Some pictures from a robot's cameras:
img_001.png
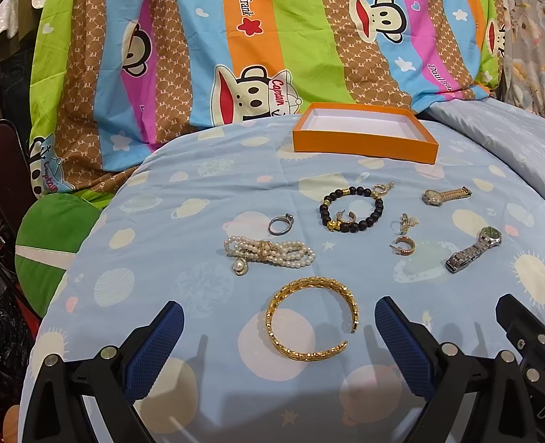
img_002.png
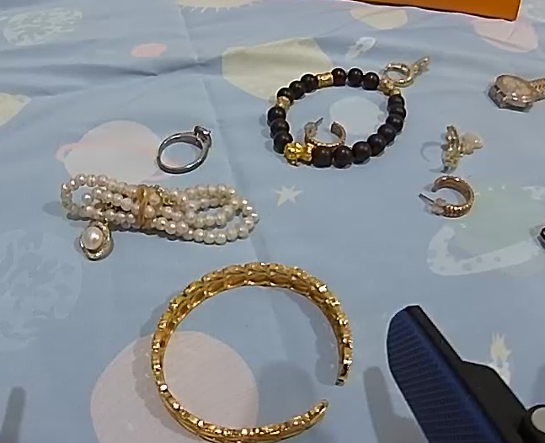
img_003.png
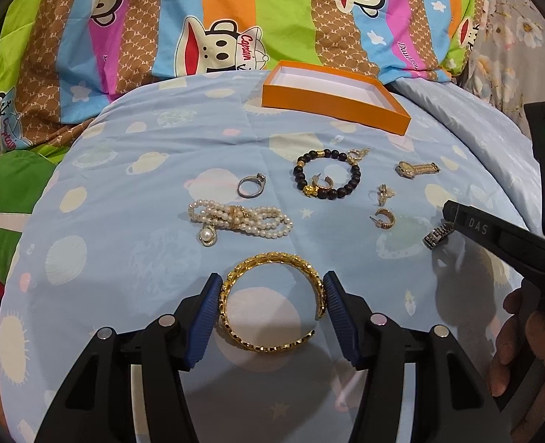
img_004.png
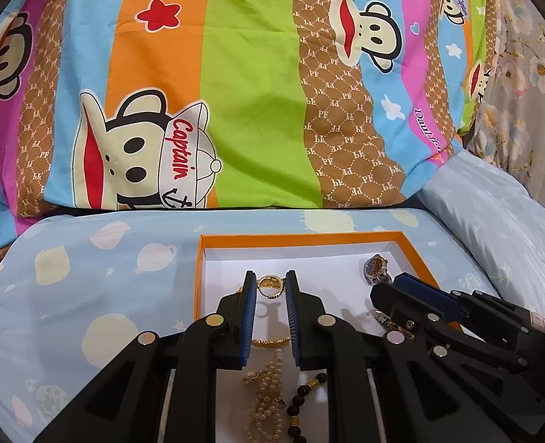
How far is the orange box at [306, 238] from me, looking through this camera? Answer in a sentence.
The distance from the camera to the orange box at [306, 238] is 0.199 m.
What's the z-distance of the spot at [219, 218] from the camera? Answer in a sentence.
From where the picture was taken, the spot at [219, 218] is about 0.232 m away.
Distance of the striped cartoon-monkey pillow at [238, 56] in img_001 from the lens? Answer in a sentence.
The z-distance from the camera to the striped cartoon-monkey pillow at [238, 56] in img_001 is 0.487 m.
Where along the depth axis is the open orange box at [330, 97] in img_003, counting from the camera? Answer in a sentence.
The scene depth at the open orange box at [330, 97] in img_003 is 0.249 m.
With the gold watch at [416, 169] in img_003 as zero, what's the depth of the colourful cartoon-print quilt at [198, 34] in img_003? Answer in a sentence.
The offset in depth of the colourful cartoon-print quilt at [198, 34] in img_003 relative to the gold watch at [416, 169] in img_003 is 0.134 m.
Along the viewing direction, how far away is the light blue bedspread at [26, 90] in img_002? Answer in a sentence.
The distance from the camera to the light blue bedspread at [26, 90] in img_002 is 0.240 m.
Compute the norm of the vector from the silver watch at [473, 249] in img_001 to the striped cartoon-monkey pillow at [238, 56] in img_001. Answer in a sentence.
The Euclidean distance from the silver watch at [473, 249] in img_001 to the striped cartoon-monkey pillow at [238, 56] in img_001 measures 0.602 m.
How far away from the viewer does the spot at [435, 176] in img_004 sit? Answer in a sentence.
Seen from the camera, the spot at [435, 176] in img_004 lies at a depth of 0.348 m.
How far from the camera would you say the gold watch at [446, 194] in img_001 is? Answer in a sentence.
The depth of the gold watch at [446, 194] in img_001 is 0.217 m.
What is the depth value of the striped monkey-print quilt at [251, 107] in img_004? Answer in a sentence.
The estimated depth of the striped monkey-print quilt at [251, 107] in img_004 from the camera is 0.273 m.
